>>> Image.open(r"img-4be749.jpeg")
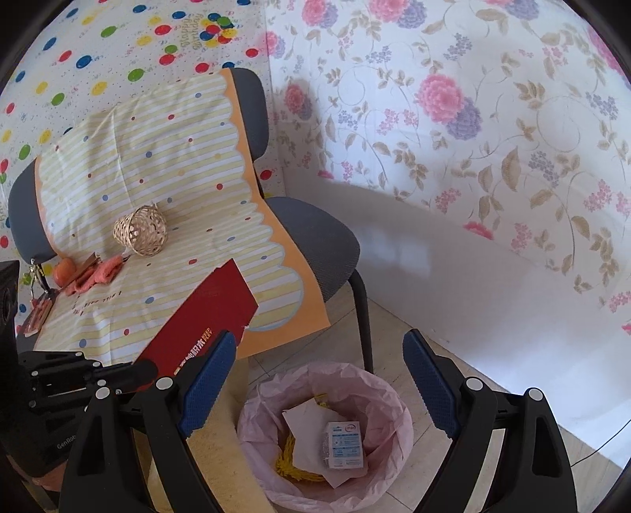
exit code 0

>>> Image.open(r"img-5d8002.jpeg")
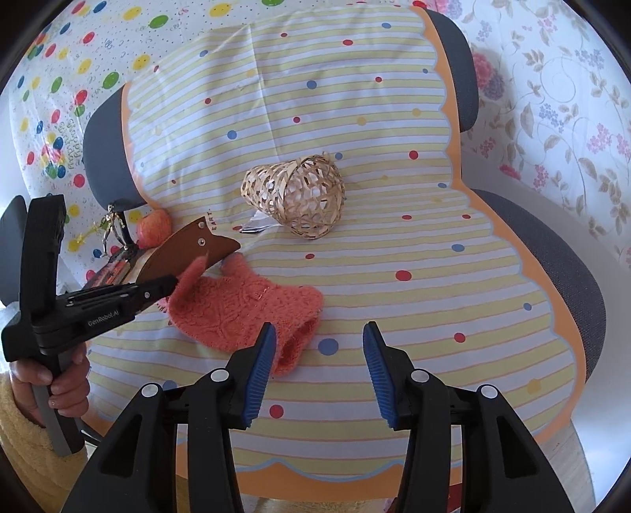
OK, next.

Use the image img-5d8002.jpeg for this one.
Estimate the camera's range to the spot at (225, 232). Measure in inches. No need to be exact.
about 14 inches
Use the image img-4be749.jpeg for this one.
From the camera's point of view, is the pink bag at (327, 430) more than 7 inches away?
yep
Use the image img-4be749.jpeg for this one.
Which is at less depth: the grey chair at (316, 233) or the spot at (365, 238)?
the grey chair at (316, 233)
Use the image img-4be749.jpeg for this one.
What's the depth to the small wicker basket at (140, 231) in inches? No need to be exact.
about 14 inches
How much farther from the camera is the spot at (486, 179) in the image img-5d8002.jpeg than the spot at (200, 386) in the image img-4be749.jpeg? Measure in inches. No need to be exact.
18 inches
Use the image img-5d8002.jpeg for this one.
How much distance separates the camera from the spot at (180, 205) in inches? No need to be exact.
about 15 inches
